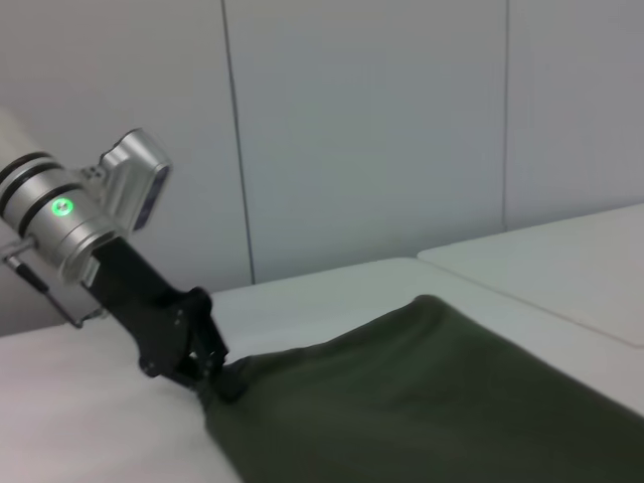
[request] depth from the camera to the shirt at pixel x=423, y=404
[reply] 42.6 centimetres
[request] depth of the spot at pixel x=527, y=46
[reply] 87.6 centimetres
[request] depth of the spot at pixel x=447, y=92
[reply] 84.8 centimetres
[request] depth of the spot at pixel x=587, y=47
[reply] 91.2 centimetres
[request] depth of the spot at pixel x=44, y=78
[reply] 66.8 centimetres
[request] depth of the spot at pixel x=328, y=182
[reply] 81.6 centimetres
